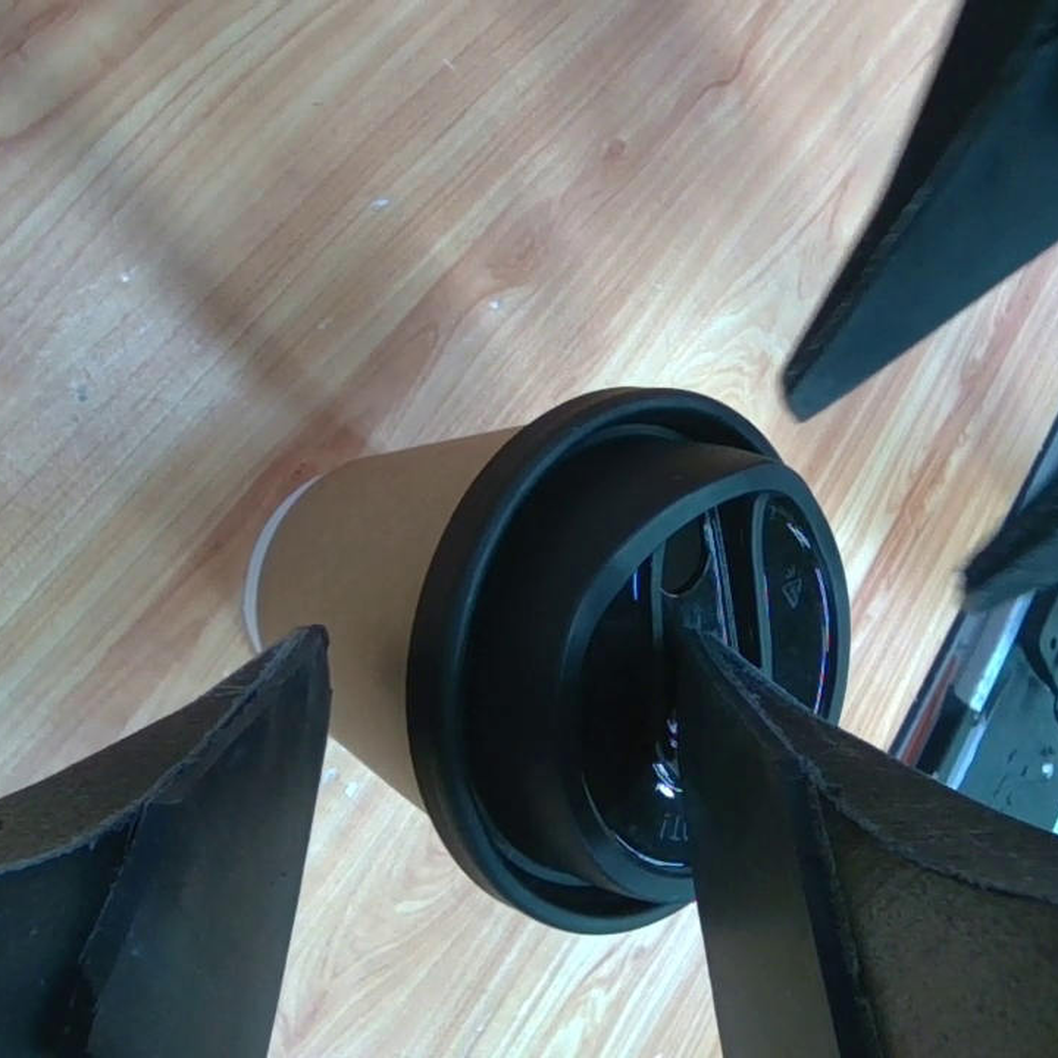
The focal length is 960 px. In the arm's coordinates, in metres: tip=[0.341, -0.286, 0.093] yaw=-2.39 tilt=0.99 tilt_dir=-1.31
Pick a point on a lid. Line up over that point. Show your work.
Lid: pixel (584, 663)
Spot straight below the gripper: (496, 659)
Error right in the picture ≈ 0.001 m
Error up in the picture ≈ 0.002 m
Picture right, in the arm's axes = (cos(yaw), sin(yaw)) = (cos(-2.39), sin(-2.39)) = (-0.731, -0.683)
Picture up, in the arm's axes = (-sin(yaw), cos(yaw)) = (0.683, -0.731)
Move = error right · picture right + error up · picture up = 0.001 · (-0.731, -0.683) + 0.002 · (0.683, -0.731) = (0.001, -0.002) m
Goal = tip + move = (0.341, -0.286) + (0.001, -0.002) = (0.342, -0.288) m
Distance to move = √(0.001² + (-0.002)²) = 0.002 m
Lined up before moving (within 0.02 m)? 0.002 < 0.02, so yes
